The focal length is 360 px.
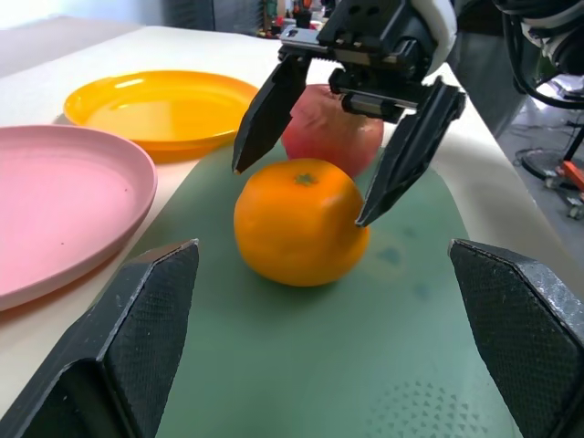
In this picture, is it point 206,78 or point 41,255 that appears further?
point 206,78

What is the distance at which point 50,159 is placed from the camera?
0.273 meters

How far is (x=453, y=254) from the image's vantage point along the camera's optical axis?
0.105 m

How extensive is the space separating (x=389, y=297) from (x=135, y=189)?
0.183 m

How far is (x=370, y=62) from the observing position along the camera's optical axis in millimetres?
173

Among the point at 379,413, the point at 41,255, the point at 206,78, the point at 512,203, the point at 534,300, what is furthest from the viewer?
the point at 206,78

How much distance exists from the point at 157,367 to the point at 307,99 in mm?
201

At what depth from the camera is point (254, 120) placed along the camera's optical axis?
19.6 cm

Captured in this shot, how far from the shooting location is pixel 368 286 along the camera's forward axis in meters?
0.217

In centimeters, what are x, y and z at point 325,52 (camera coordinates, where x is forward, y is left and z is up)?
(18.7, -1.7, 8.8)

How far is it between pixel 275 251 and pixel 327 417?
0.079 meters

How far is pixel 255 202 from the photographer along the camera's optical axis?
182mm

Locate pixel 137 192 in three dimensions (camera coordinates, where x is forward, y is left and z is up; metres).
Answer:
(0.247, 0.106, 0.020)

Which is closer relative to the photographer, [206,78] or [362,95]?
[362,95]

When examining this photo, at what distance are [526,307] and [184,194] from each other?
25.1 centimetres

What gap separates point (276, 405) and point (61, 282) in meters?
0.124

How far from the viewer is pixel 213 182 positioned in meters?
0.295

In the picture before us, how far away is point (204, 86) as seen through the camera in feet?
1.418

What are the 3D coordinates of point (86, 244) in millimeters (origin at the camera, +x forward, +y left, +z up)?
(221, 127, -14)

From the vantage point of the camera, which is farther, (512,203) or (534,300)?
(512,203)

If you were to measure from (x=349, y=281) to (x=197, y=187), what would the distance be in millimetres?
145

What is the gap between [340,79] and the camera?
0.674 ft

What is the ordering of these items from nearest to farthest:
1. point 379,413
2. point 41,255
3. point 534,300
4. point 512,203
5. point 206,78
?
point 534,300 → point 379,413 → point 41,255 → point 512,203 → point 206,78
